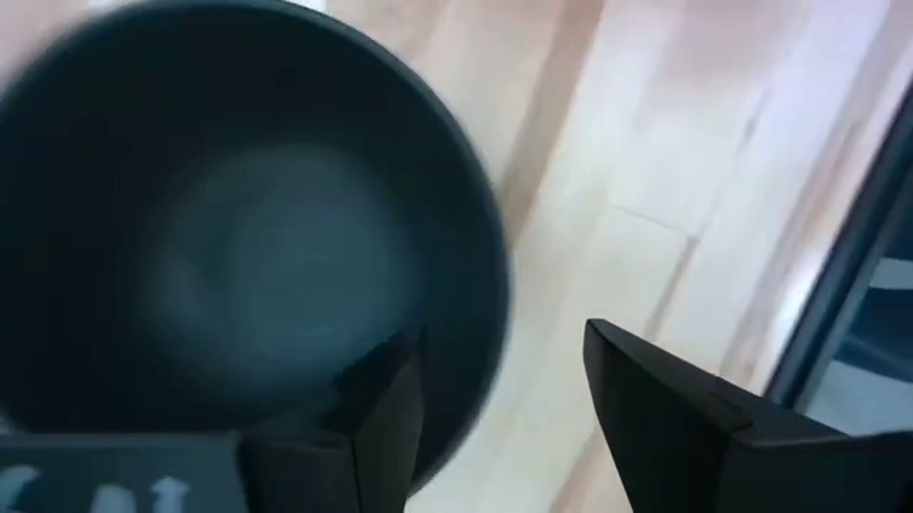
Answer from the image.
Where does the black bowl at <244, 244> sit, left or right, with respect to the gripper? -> Aligning the TCP with the black bowl at <244, 244> requires a shift to the left.
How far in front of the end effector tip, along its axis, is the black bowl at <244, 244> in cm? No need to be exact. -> To be level with the black bowl at <244, 244>, the gripper must still advance 8 cm.
